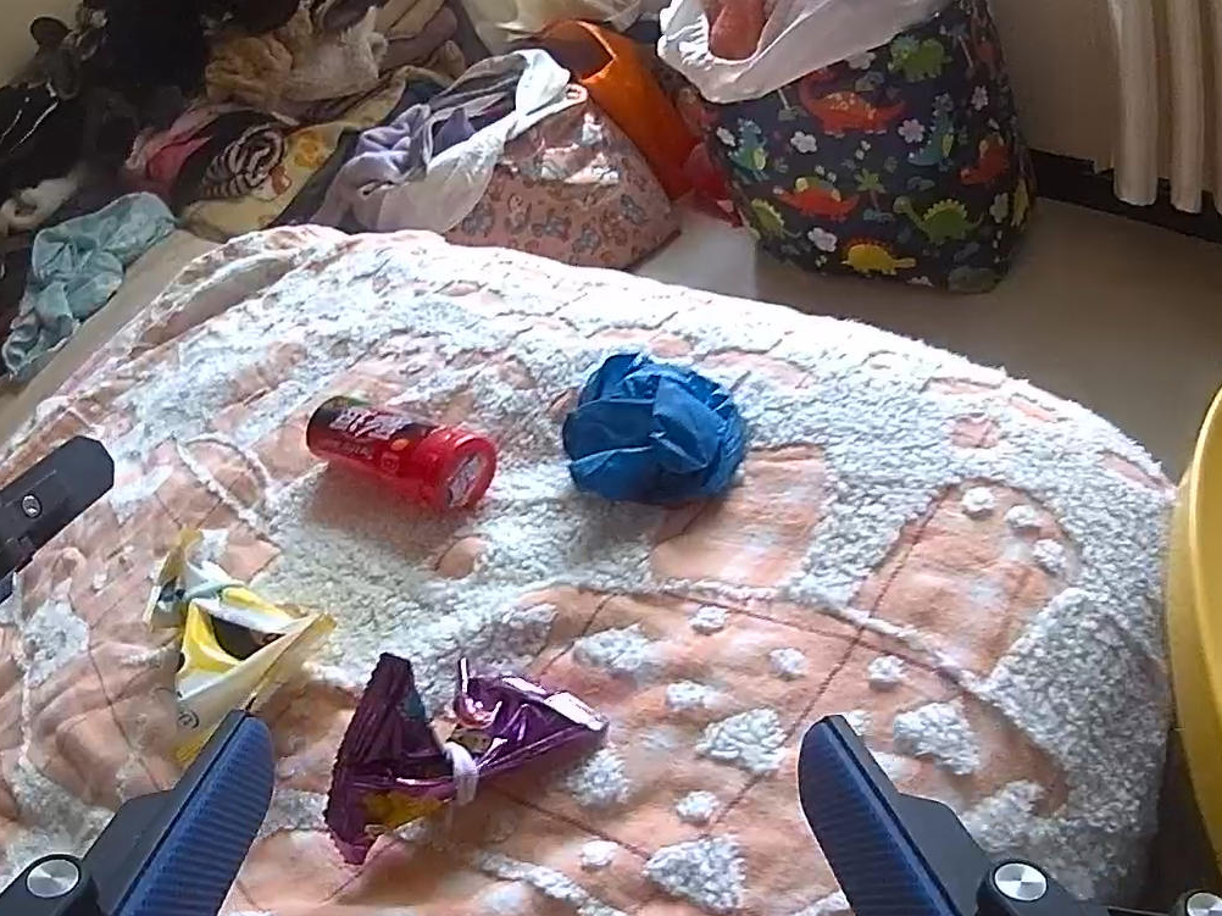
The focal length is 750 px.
Is a purple wrapper visible? Write 1 for yes and 0 for no.
1

Locate a blue wad and estimate the distance from the camera (centimeters).
(650, 444), 24.6 cm

Give the pixel coordinates of a red can.
(409, 456)

